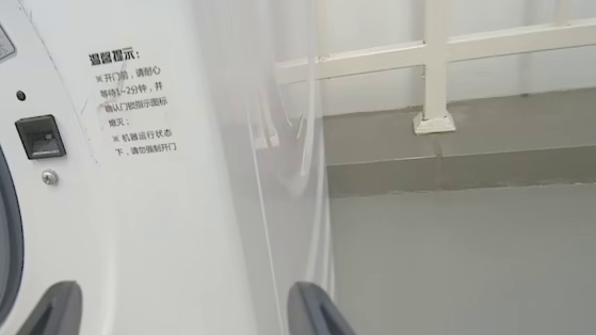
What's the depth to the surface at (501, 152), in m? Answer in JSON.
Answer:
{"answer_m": 0.936}
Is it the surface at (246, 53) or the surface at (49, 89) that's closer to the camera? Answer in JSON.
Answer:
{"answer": "surface at (49, 89)"}
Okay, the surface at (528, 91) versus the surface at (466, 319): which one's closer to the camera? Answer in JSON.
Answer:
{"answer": "surface at (466, 319)"}
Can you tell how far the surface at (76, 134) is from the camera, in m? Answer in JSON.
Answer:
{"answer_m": 0.229}
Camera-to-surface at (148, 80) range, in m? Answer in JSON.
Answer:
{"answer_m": 0.198}
